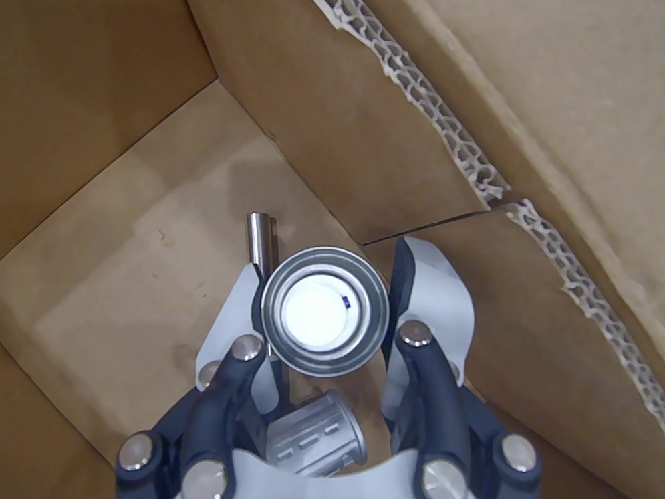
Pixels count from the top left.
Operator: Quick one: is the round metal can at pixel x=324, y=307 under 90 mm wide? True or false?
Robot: True
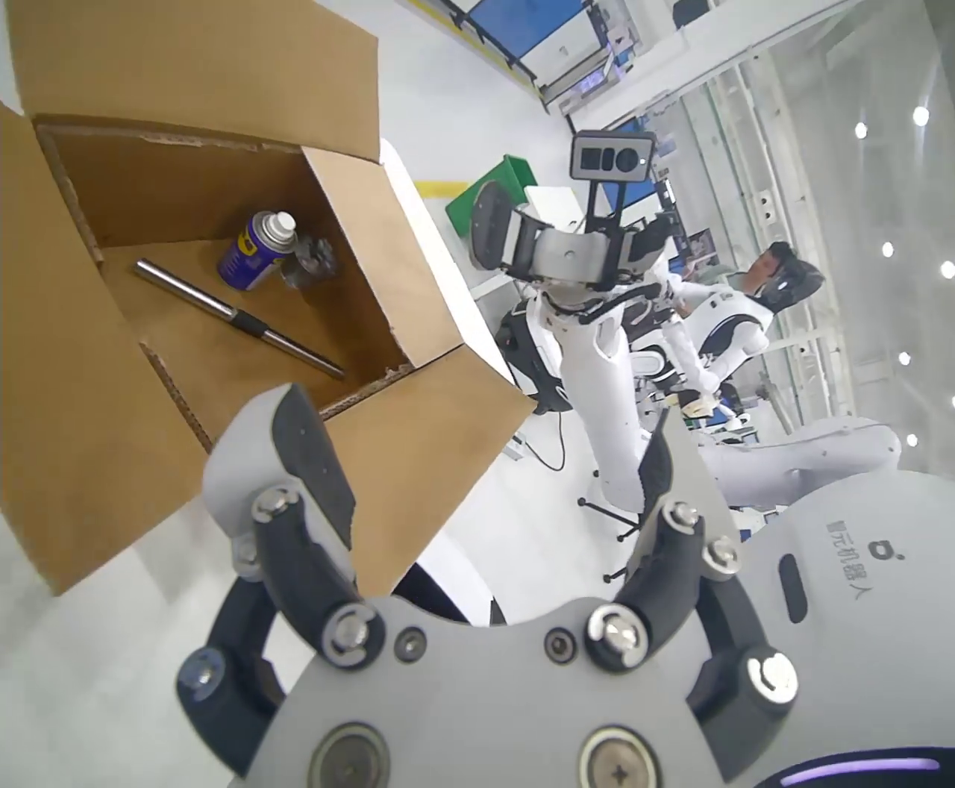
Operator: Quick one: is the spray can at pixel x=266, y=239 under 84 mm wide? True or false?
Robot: True
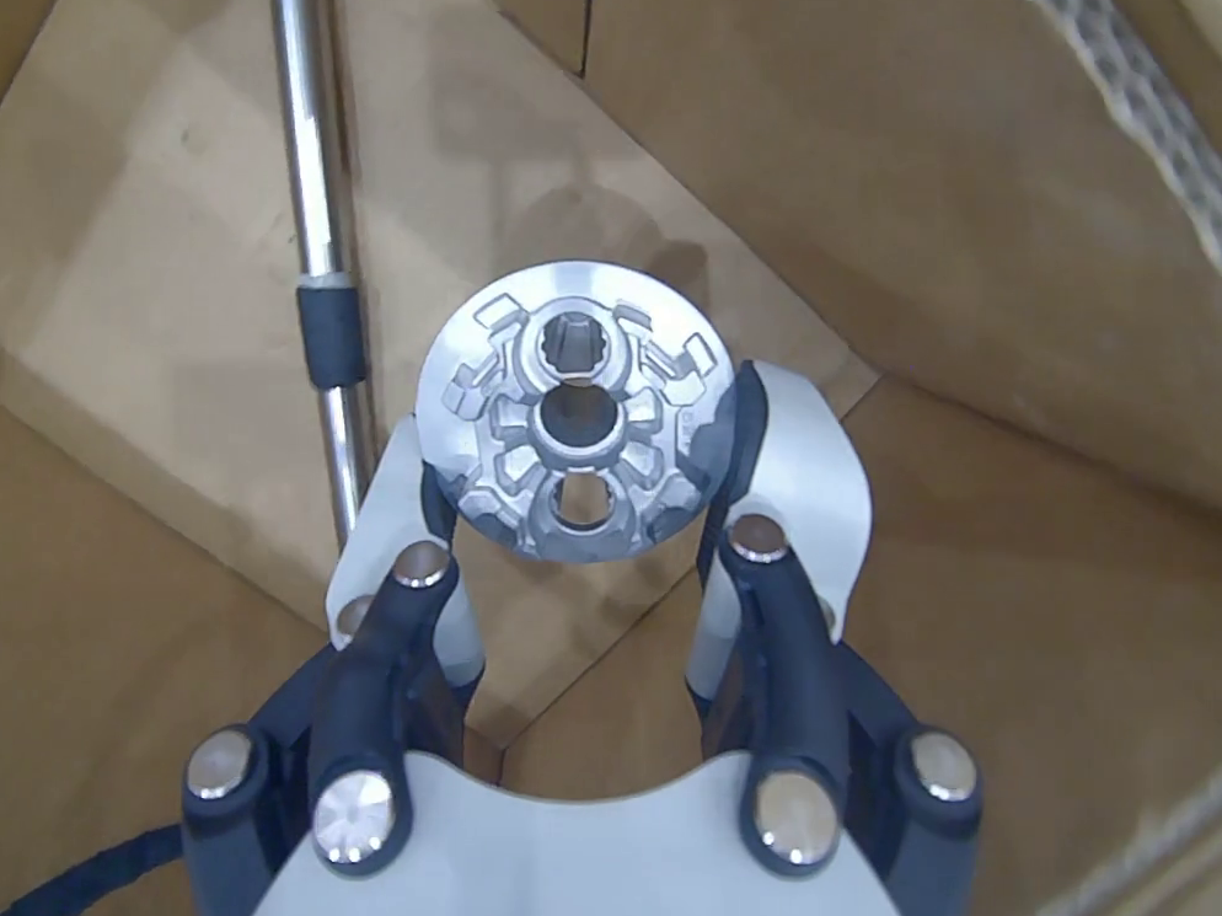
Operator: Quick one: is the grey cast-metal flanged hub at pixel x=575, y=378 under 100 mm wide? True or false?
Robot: True
